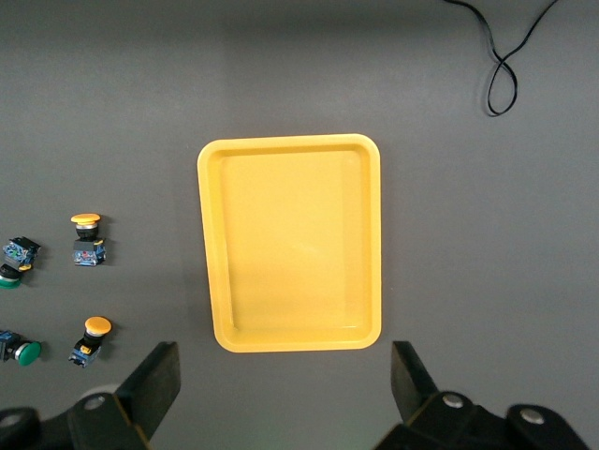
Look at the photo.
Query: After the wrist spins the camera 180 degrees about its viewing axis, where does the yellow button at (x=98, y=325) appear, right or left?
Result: right
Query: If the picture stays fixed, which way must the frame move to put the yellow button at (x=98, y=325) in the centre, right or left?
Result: left
